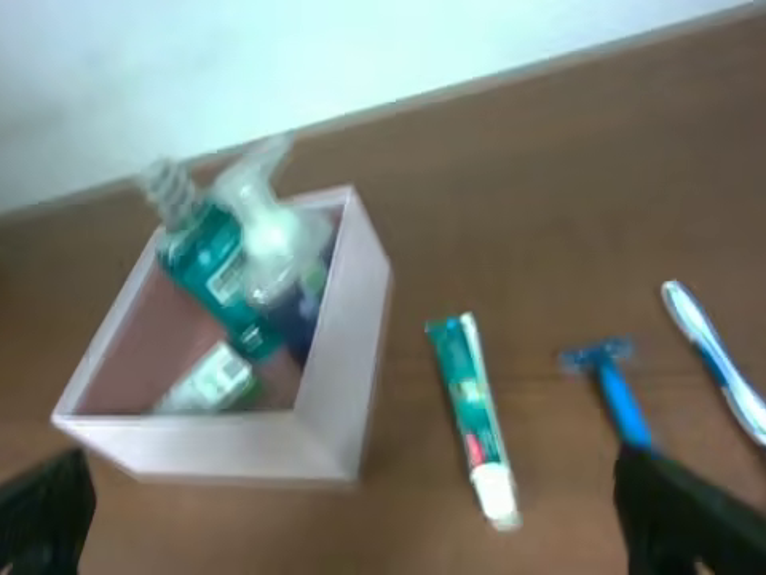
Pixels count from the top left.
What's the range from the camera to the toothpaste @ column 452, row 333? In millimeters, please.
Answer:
It's 370 mm away.
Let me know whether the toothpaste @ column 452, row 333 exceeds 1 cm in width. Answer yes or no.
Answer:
Yes
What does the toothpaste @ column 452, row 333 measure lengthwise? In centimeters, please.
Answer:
Around 14.6 cm, longest side.
